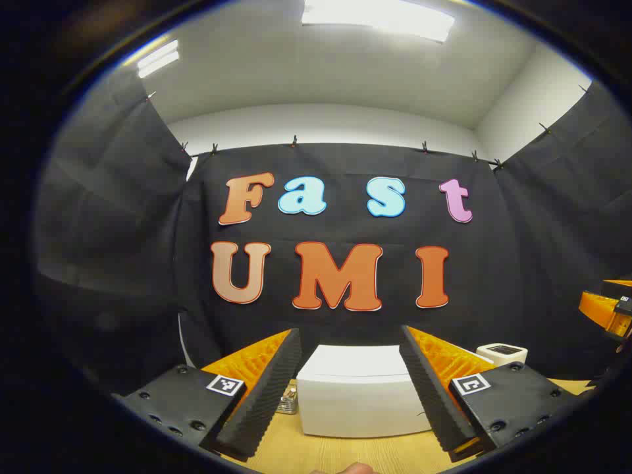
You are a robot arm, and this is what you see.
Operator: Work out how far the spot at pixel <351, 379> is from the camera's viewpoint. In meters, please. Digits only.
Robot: 0.316
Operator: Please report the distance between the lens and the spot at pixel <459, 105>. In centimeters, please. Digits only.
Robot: 151.3
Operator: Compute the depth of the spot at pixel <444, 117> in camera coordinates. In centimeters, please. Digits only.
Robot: 180.4
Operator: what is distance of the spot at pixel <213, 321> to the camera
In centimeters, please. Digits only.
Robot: 86.5
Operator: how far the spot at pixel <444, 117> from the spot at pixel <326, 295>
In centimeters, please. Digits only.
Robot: 261.6
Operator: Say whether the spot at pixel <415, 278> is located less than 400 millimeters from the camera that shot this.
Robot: no
